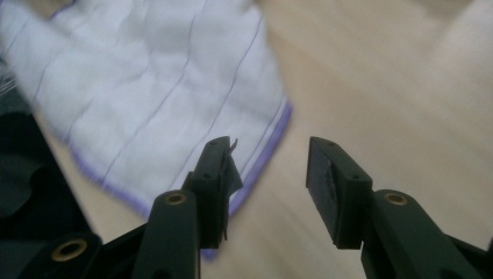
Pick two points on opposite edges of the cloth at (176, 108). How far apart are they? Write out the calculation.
Actual size ≈ 20.4 cm
Endpoints: (31, 108), (290, 108)
Size in the image = 290 − 31 = 259 px
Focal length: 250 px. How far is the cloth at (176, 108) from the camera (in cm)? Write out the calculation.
Distance = focal length × actual size / size in the image = 250 × 20.4 / 259 = 19.7 cm
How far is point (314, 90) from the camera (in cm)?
18.2
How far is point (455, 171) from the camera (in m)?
0.148
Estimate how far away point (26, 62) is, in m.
0.222
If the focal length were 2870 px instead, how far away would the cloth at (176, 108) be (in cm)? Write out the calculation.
Distance = focal length × actual size / size in the image = 2870 × 20.4 / 259 = 226.1 cm
